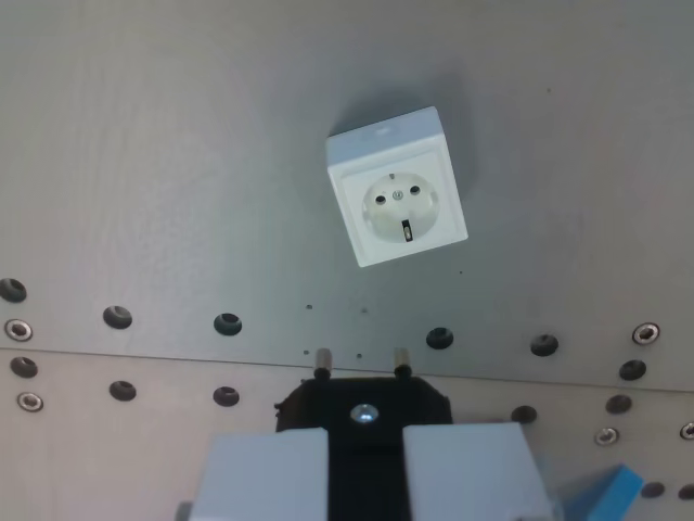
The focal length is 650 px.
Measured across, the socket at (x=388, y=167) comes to 6 centimeters.
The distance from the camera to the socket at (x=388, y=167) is 32 centimeters.
